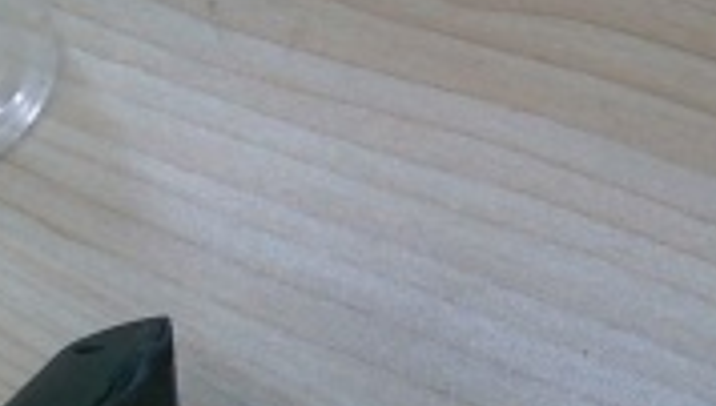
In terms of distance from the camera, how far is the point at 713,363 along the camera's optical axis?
11.0 cm

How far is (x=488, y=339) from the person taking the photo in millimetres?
114

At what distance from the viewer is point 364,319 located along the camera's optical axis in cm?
11.7

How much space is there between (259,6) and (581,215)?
0.066 metres

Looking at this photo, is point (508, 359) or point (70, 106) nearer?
point (508, 359)

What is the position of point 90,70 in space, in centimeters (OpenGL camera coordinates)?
(-4.3, 2.1, -14.6)

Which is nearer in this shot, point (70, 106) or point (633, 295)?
point (633, 295)

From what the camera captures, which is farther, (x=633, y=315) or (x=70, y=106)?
(x=70, y=106)

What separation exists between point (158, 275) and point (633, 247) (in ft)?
0.217

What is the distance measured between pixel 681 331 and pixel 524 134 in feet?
0.126

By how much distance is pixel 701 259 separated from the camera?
11.9 cm

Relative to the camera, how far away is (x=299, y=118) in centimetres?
13.8

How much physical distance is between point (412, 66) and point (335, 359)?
0.174 feet

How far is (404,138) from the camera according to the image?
0.134 m

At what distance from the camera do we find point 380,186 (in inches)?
5.09

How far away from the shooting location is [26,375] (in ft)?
0.375

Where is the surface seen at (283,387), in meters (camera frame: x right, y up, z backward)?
(-0.009, -0.024, -0.111)

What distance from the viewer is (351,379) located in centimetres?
11.1

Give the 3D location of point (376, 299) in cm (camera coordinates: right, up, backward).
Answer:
(0.3, -1.3, -11.8)

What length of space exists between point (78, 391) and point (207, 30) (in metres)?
0.088
